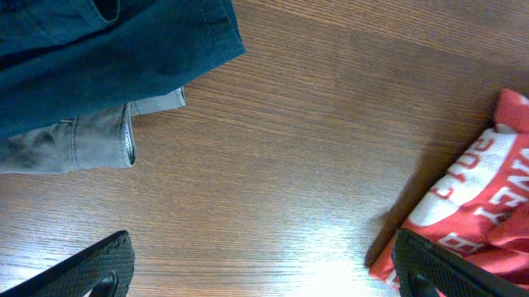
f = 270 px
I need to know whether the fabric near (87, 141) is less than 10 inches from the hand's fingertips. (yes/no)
yes
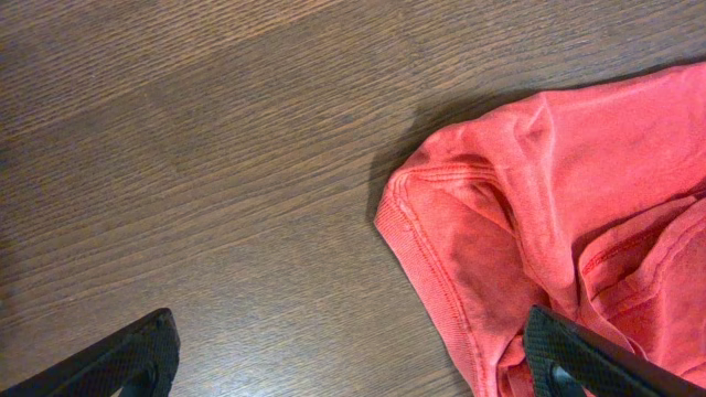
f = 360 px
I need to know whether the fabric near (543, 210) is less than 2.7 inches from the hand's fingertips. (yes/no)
no
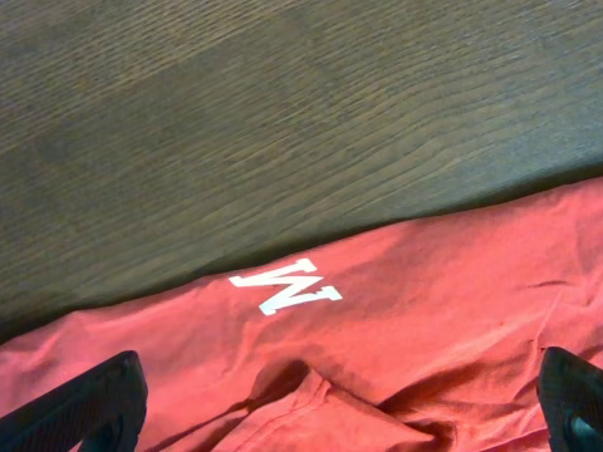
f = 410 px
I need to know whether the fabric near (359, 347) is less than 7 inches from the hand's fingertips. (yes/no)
yes
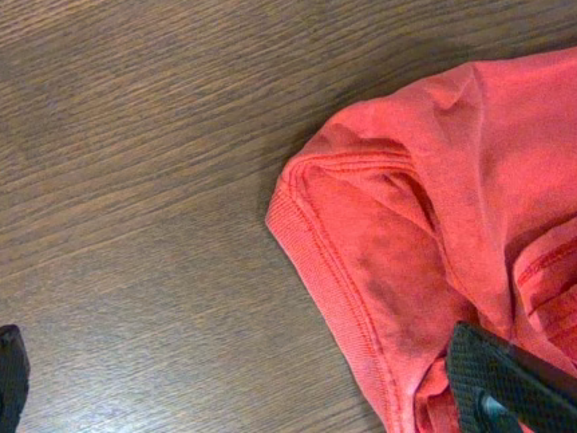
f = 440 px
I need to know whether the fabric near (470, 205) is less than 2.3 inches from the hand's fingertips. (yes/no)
no
